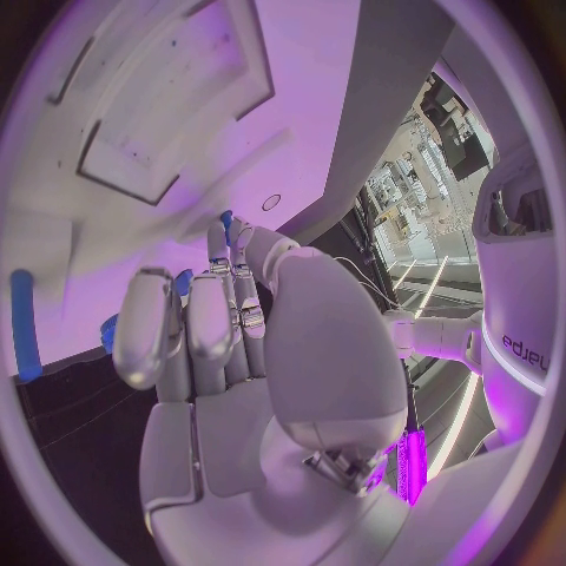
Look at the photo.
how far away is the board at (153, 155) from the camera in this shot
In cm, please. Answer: 4.1 centimeters.
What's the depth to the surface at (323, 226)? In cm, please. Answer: 54.3 centimeters.
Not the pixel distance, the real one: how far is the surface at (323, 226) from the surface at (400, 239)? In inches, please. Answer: 124.2 inches.
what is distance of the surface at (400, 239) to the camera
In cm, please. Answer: 261.5 centimeters.
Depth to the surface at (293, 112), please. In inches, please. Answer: 3.2 inches.
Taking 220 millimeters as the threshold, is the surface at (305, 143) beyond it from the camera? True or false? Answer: False.
